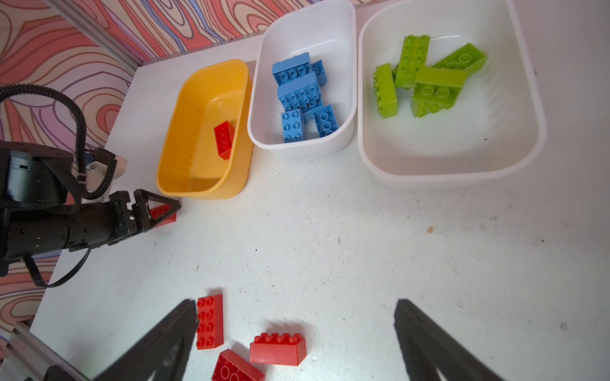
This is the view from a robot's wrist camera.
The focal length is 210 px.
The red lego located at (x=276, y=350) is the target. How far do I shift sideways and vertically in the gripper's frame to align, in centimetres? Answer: 1.7 centimetres left and 18.5 centimetres down.
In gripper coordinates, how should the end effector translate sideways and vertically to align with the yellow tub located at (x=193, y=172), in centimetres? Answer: 19.6 centimetres left and 8.0 centimetres down.
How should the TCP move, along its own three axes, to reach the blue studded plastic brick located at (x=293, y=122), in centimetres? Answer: 0.4 centimetres right, 2.5 centimetres up and 27.7 centimetres forward.
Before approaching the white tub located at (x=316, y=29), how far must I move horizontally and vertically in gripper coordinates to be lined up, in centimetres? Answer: 4.8 centimetres right and 15.5 centimetres up.
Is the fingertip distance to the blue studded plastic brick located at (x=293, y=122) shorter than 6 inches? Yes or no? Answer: No.
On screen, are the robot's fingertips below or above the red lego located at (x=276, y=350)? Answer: Above.
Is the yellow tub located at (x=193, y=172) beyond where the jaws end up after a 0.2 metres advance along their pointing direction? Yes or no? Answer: Yes.
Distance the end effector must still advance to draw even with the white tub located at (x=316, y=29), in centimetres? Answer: Approx. 40.2 centimetres.
